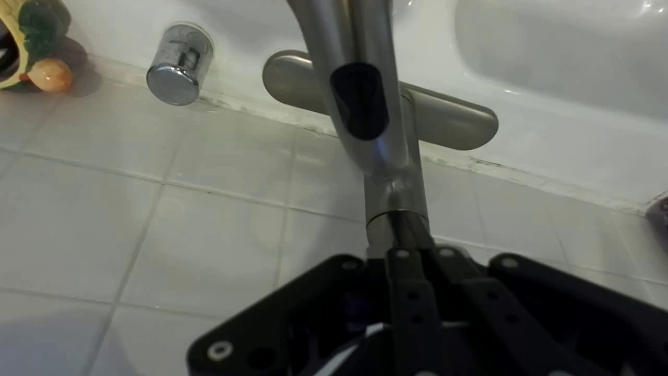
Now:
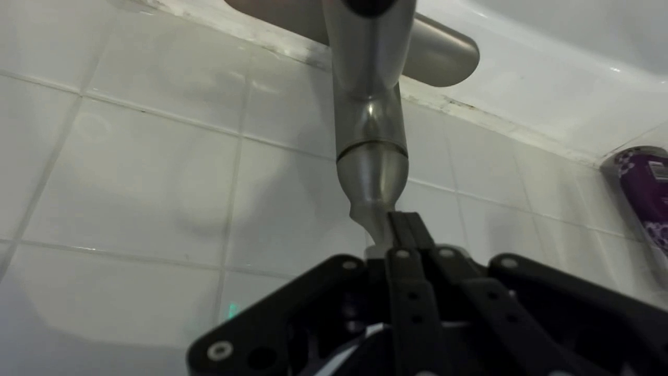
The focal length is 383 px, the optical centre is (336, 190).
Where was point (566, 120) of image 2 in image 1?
[598, 172]
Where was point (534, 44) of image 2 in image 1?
[550, 108]
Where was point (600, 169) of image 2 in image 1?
[646, 216]
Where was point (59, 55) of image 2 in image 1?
[148, 152]
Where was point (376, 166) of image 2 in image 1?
hidden
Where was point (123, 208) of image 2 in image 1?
[194, 273]
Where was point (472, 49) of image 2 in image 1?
[490, 117]
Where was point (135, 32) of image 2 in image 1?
[204, 127]
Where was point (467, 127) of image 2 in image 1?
[497, 183]
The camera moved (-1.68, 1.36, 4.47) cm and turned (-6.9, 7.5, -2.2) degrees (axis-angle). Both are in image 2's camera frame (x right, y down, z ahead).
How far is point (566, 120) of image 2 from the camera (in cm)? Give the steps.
Same point in image 1: (598, 172)
Lens distortion: small
Corrected for the turn = (598, 172) rotated by (6.9, -7.5, 2.2) degrees = (534, 137)
Parallax in x = 534 - 566 = -32 px
Pixels from centre = 534 - 336 = 198 px
Depth = (focal length * move right - pixels from centre * move ahead) / parallax = (383 * (-1.68) - 198 * 4.47) / (-32) = (-643.44 - 885.06) / (-32) = -1528.5 / (-32) = 47.8 cm
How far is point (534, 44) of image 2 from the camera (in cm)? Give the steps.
Same point in image 1: (550, 108)
Lens distortion: small
Corrected for the turn = (550, 108) rotated by (6.9, -7.5, 2.2) degrees = (497, 72)
Parallax in x = 497 - 534 = -37 px
Pixels from centre = 497 - 336 = 161 px
Depth = (focal length * move right - pixels from centre * move ahead) / parallax = (383 * (-1.68) - 161 * 4.47) / (-37) = (-643.44 - 719.67) / (-37) = -1363.11 / (-37) = 36.8 cm
